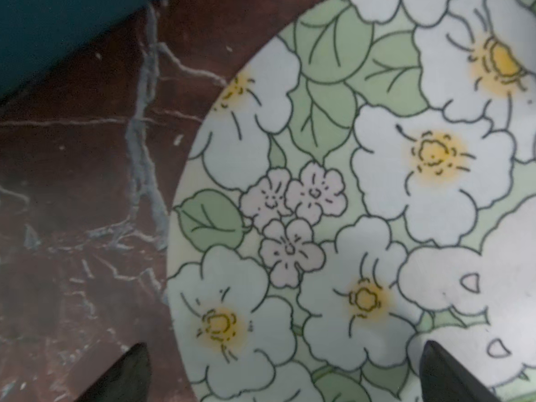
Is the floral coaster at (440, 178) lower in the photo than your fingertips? no
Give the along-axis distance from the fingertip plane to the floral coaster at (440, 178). 20 mm
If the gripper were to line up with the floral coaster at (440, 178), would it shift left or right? right
